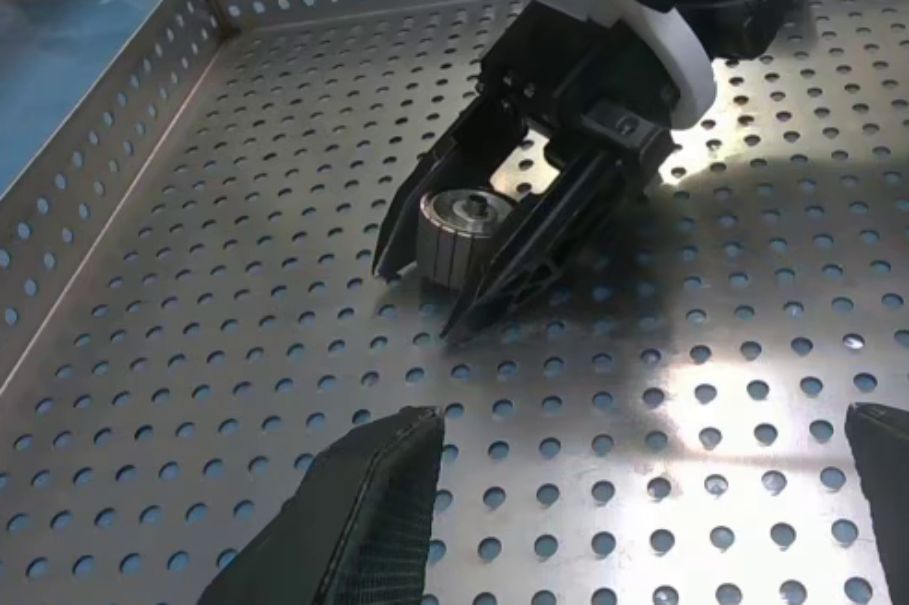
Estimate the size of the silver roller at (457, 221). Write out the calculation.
Physical size ~ 3.3 cm
Edges: (430, 278), (473, 190)
Size in the image = sqrt((473 - 430)**2 + (278 - 190)**2) = 98 px
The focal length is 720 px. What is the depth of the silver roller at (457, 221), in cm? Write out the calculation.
Distance from the camera = focal length * physical size / size in the image = 720 * 3.3 / 98 = 24.2 cm
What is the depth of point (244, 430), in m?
0.223
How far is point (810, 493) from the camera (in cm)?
17.9
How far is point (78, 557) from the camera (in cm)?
20.3
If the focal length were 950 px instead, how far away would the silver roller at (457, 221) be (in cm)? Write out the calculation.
Distance from the camera = focal length * physical size / size in the image = 950 * 3.3 / 98 = 32.0 cm
